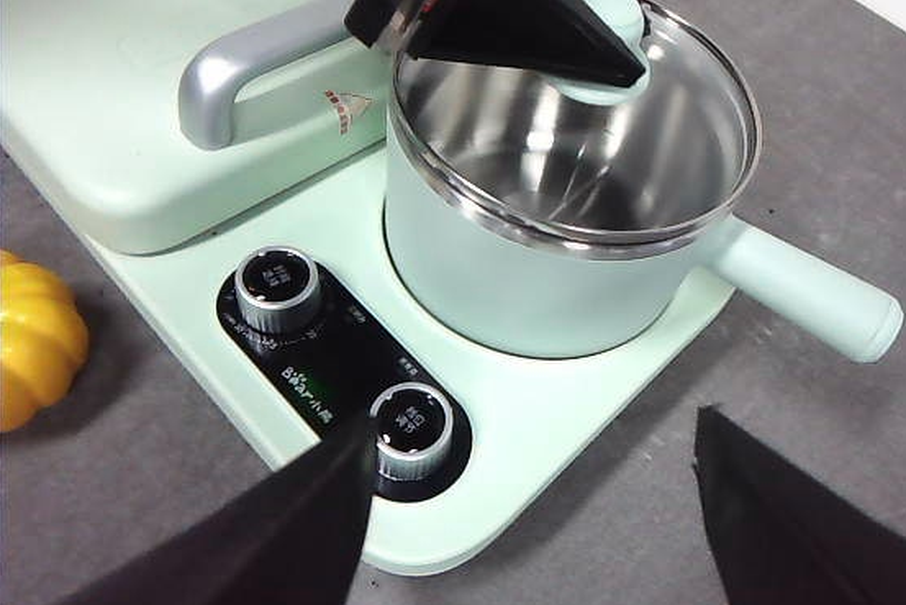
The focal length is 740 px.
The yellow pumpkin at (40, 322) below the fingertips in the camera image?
No.
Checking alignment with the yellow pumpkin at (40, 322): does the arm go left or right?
Left.
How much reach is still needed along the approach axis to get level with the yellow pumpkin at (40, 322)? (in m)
0.176 m.
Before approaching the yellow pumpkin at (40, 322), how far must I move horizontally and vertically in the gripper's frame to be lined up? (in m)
Left: 0.208 m, down: 0.065 m.
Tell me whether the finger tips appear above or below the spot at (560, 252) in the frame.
Below.
